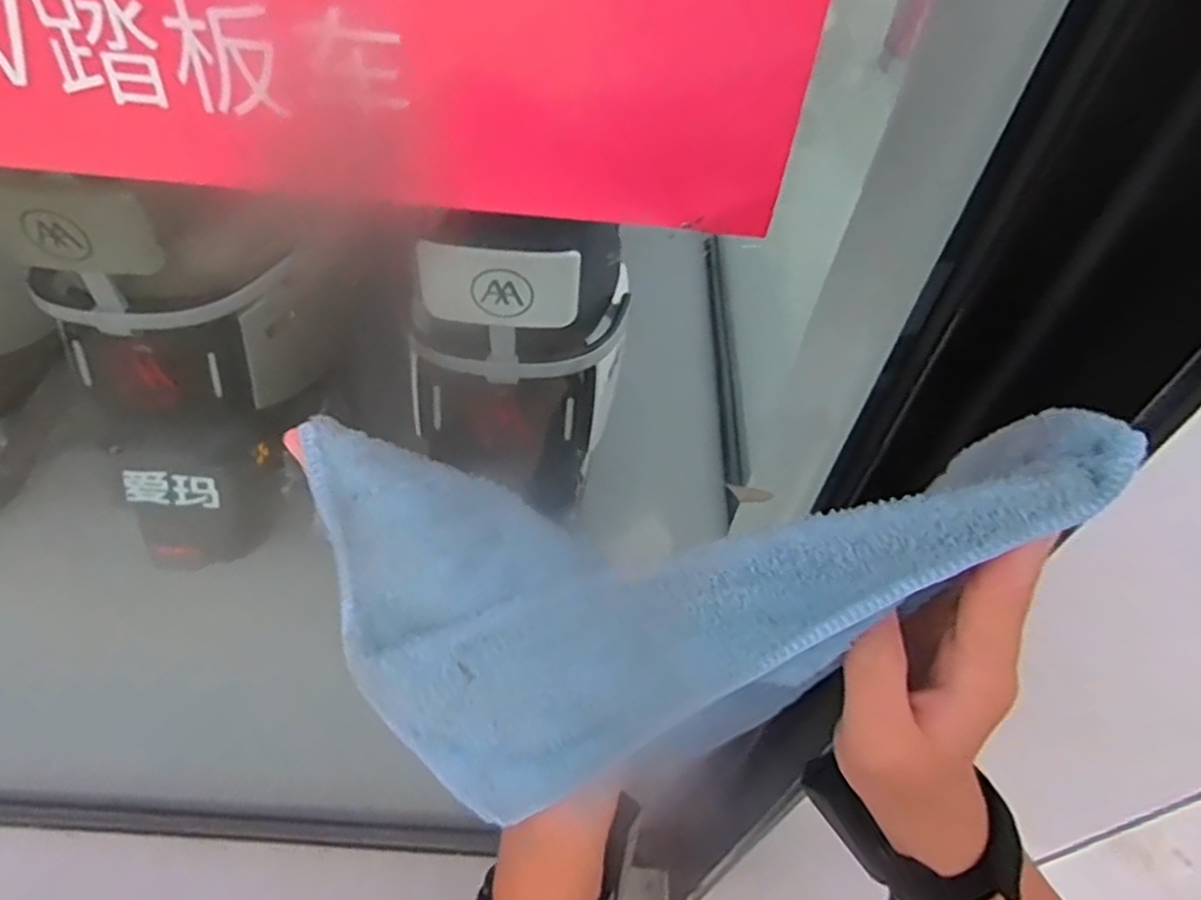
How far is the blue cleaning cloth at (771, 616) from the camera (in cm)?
26.5
